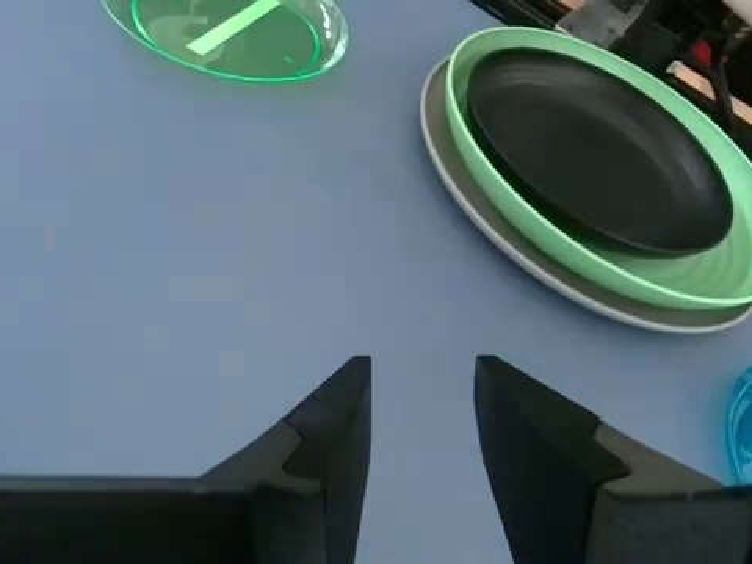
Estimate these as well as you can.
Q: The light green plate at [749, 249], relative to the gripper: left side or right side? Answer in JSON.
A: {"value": "right"}
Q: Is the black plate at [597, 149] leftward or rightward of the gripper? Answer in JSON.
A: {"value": "right"}
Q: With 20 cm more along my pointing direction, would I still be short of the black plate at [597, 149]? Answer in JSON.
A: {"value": true}
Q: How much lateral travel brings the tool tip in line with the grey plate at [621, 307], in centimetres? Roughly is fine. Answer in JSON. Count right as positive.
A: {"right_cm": 12}
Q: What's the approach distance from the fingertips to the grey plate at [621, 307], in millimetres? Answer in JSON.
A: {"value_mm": 158}
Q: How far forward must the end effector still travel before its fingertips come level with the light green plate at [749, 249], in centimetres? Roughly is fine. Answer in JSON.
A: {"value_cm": 22}
